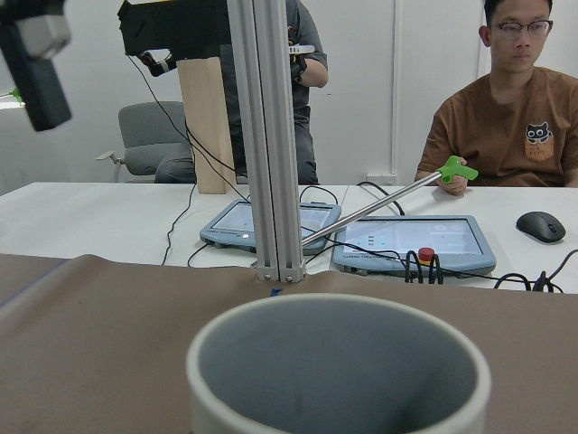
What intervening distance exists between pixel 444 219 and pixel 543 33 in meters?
0.699

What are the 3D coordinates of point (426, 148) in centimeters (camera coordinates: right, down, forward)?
(47.9, -23.4, 146.4)

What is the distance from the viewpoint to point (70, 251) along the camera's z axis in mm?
1013

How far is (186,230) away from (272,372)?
37.63 inches

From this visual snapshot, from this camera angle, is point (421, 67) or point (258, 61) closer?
point (258, 61)

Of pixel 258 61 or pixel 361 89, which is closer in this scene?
pixel 258 61

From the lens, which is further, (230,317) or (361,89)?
(361,89)

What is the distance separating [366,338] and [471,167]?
1375 millimetres

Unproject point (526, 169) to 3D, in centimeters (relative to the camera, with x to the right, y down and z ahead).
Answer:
(74.5, -14.5, 131.2)

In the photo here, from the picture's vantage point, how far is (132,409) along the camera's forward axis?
418 mm

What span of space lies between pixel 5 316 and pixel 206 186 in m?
0.766

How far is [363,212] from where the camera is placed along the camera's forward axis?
3.102 ft

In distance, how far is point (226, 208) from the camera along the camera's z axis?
109.2cm

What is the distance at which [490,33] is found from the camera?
126.1 centimetres

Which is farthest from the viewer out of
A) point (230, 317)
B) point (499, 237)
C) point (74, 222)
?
point (74, 222)

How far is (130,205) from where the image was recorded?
50.24 inches

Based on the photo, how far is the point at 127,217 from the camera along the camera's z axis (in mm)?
1191

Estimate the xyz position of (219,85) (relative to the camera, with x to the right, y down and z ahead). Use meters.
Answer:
(-0.209, -0.387, 1.242)

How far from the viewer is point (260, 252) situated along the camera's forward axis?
0.596 meters

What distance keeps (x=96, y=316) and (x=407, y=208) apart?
77.8 cm

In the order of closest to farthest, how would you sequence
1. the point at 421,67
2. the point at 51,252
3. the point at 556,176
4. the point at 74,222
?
the point at 51,252 < the point at 74,222 < the point at 556,176 < the point at 421,67

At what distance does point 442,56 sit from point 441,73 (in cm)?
8.6

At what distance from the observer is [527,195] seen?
3.611 feet
